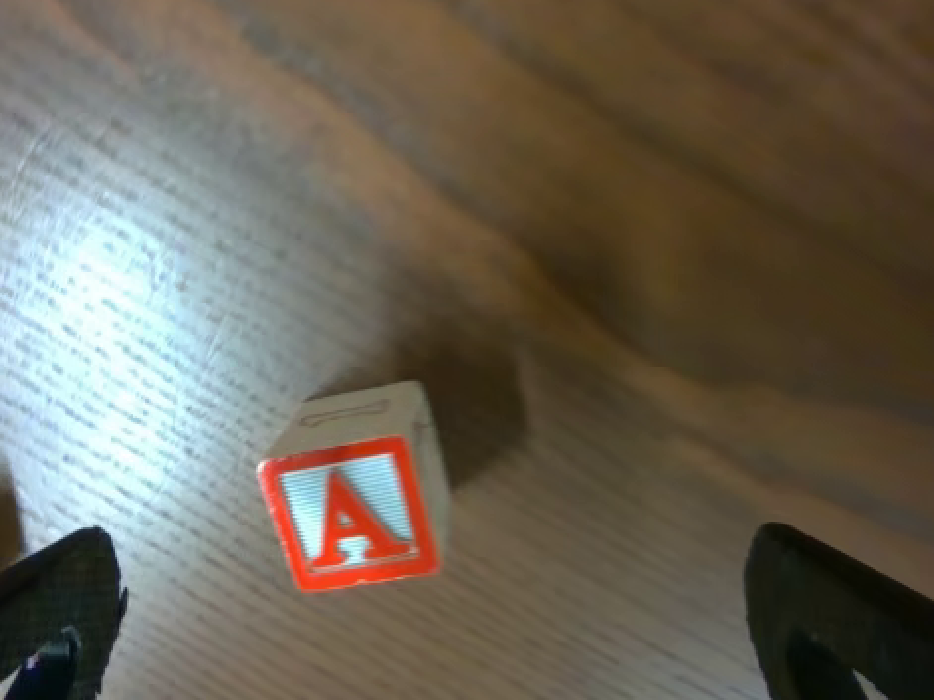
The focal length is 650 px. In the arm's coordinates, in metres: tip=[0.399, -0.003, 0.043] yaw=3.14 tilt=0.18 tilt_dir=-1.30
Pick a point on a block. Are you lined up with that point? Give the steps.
Block: pixel (355, 484)
Spot straight below the gripper: (429, 490)
Gap right in the image: about -0.014 m
Gap up in the image: about 0.001 m
Image right, in the arm's axes = (cos(yaw), sin(yaw)) = (cos(3.14), sin(3.14)) = (-1.000, 0.002)
Image up, in the arm's axes = (-sin(yaw), cos(yaw)) = (-0.002, -1.000)
Move = gap right * image right + gap up * image up = -0.014 * (-1.000, 0.002) + 0.001 * (-0.002, -1.000) = (0.014, -0.001) m
New position = tip + move = (0.399, -0.003) + (0.014, -0.001) = (0.413, -0.004) m
Length of the move = sqrt(0.014^2 + (-0.001)^2) = 0.014 m
Lined up (within 0.02 m)? 0.014 < 0.02, so yes
